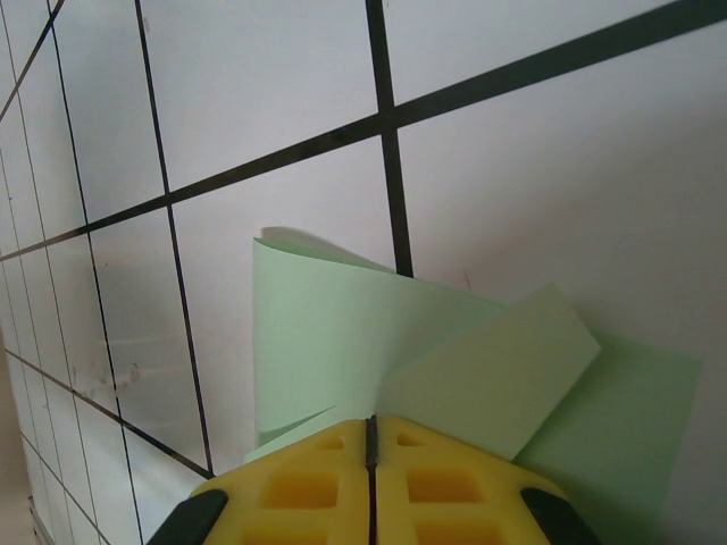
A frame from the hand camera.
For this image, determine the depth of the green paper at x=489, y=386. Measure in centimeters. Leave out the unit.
7.5

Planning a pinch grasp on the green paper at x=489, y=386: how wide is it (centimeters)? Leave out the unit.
2.0

